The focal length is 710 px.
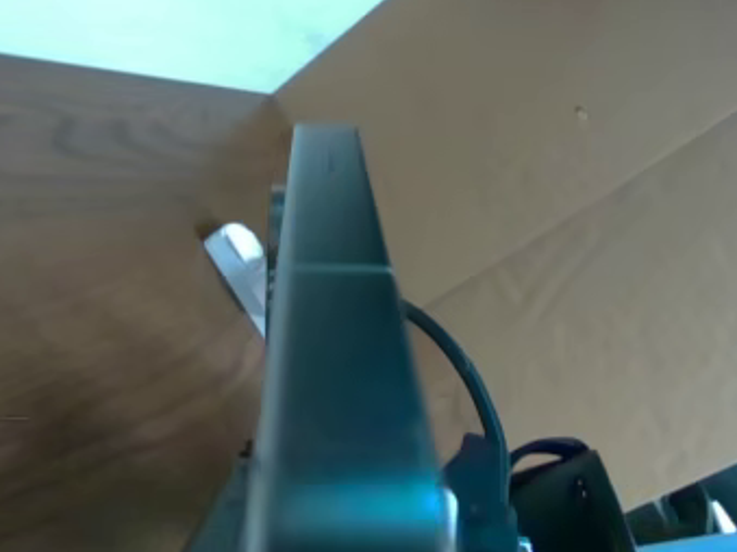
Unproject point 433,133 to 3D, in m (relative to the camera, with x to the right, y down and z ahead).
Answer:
(0.096, -0.213, 1.054)

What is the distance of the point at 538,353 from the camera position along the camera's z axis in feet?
3.515

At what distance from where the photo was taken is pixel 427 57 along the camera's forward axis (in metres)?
1.036

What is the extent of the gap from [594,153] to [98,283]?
715 mm

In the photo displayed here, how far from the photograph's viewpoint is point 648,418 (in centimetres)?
103.9

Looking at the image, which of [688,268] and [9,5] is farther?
[688,268]

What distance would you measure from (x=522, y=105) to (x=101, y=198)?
2.080ft

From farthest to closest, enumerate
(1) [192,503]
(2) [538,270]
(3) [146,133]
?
(2) [538,270]
(3) [146,133]
(1) [192,503]

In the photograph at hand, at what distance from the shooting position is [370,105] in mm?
1076

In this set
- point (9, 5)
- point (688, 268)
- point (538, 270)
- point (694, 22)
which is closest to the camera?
point (9, 5)

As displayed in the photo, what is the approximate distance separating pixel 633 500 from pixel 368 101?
71.4 cm

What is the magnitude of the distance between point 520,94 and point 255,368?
584 mm

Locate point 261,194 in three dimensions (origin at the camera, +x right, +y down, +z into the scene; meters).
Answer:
(-0.136, -0.104, 0.891)

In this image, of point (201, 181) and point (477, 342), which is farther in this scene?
point (477, 342)

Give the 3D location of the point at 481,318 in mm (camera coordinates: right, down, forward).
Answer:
(170, 63, 1088)

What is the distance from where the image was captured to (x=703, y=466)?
40.40 inches

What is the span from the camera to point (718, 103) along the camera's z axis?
93.4cm

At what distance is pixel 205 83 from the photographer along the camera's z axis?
935 mm

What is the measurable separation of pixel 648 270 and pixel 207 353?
2.175ft

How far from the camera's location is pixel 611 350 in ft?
3.406

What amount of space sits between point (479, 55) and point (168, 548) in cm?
79.9

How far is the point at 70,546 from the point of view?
15.56 inches

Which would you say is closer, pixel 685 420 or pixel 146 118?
pixel 146 118
